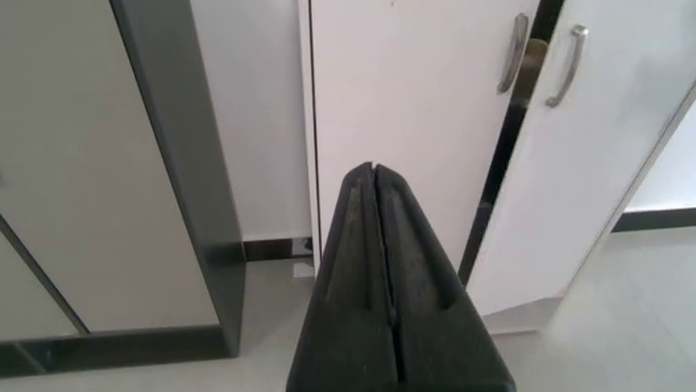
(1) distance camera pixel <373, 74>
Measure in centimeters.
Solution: 45 cm
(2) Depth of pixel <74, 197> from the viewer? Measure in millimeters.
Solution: 526 mm
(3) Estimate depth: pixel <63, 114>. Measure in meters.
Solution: 0.45 m
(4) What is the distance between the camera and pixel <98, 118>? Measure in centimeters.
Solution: 45 cm
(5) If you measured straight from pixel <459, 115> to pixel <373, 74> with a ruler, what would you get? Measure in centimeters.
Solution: 12 cm
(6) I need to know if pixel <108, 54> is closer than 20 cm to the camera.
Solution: no
